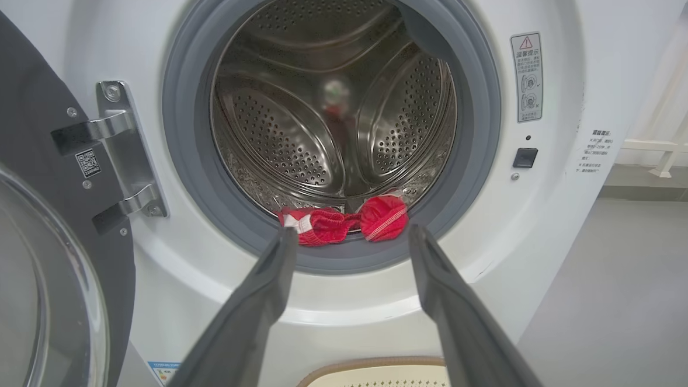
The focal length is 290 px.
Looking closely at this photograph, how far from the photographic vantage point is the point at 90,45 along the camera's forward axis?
24.6cm

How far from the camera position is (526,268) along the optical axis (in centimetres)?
36.2

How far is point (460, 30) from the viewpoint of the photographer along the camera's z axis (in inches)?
9.83

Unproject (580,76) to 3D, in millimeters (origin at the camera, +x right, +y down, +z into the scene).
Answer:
(221, -110, 257)

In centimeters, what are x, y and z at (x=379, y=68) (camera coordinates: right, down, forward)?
(7.2, -24.9, 58.0)

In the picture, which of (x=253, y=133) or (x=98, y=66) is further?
(x=253, y=133)

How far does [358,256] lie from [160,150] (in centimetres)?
25.4

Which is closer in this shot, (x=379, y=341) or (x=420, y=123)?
(x=379, y=341)

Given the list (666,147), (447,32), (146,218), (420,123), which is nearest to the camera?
(447,32)

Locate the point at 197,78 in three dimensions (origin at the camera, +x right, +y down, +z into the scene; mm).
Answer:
(-133, -104, 266)

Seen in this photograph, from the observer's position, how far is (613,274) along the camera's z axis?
32.76 inches

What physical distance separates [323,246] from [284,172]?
361mm

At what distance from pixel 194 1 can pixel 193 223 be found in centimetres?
22.3

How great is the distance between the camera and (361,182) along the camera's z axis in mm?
725

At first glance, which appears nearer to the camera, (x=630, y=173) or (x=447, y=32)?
(x=447, y=32)

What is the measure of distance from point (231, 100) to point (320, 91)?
7.85 inches

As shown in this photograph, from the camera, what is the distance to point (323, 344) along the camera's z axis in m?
0.417

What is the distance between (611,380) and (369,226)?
65.0 cm

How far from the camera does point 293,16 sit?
0.532m

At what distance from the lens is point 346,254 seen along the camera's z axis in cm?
37.7

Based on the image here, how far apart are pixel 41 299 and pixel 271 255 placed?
8.64 inches

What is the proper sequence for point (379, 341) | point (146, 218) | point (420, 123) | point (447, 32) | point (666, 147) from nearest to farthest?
point (447, 32) → point (146, 218) → point (379, 341) → point (420, 123) → point (666, 147)

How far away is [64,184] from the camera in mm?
218
